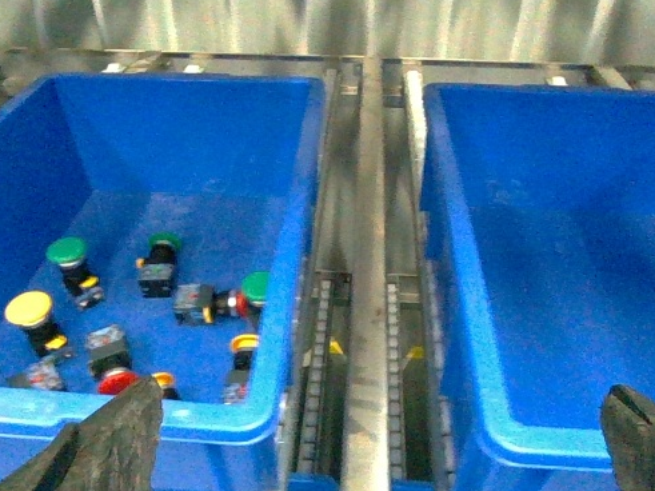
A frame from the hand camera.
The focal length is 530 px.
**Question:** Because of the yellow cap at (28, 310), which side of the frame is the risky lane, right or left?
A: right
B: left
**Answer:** B: left

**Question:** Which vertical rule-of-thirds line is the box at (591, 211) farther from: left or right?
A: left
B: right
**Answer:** A: left

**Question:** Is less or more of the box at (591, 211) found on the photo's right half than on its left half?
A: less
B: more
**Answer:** B: more

